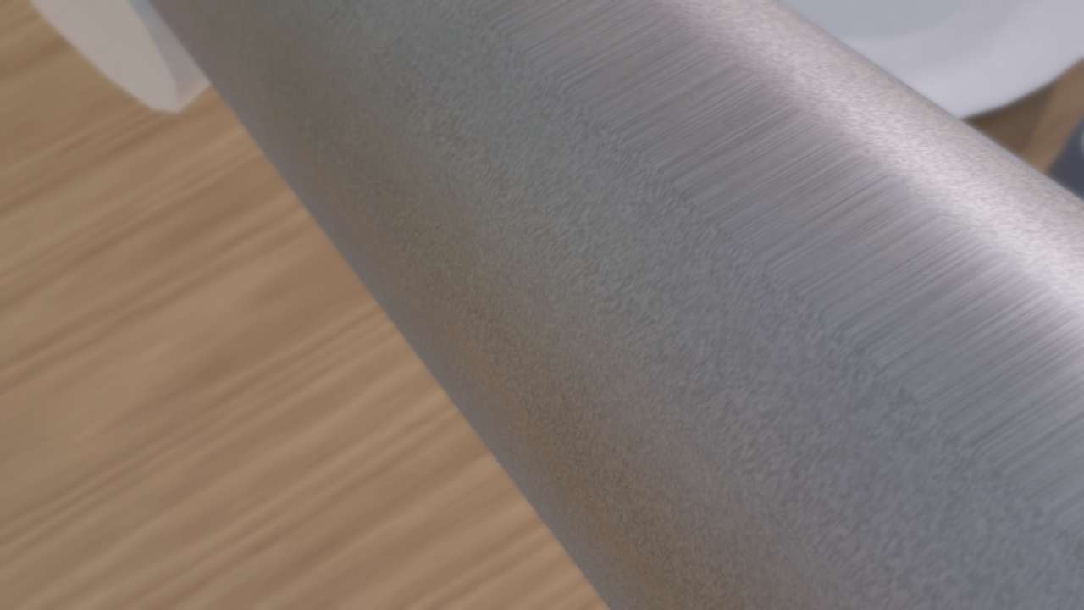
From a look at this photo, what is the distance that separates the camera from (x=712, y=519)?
0.529 feet

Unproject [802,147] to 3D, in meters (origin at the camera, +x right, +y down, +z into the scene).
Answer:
(0.027, -0.016, 0.179)

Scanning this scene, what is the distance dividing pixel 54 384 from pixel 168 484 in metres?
0.046

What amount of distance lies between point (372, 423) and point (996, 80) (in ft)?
0.698

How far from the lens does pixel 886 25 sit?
0.541m

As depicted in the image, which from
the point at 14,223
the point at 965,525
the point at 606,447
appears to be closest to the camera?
the point at 965,525

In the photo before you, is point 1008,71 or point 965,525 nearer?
point 965,525

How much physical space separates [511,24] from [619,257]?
45 mm

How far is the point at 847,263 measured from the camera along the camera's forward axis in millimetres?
164

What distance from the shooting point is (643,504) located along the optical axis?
171 mm

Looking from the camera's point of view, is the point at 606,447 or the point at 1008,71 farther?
the point at 1008,71

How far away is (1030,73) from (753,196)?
0.368m

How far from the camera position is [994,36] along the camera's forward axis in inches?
20.94

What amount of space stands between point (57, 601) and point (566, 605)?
141 mm

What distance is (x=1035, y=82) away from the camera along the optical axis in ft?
1.684

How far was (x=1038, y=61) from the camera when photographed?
51.9 cm

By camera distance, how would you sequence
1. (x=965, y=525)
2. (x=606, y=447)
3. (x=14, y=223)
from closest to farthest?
(x=965, y=525)
(x=606, y=447)
(x=14, y=223)

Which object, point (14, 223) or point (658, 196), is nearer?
point (658, 196)

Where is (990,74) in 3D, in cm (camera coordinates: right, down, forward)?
(13.6, -7.0, 52.0)

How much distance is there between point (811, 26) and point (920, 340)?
0.072m

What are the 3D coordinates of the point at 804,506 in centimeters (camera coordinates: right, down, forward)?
(2.3, 1.8, 15.2)

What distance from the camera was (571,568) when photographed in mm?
482

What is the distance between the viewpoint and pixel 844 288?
0.162m
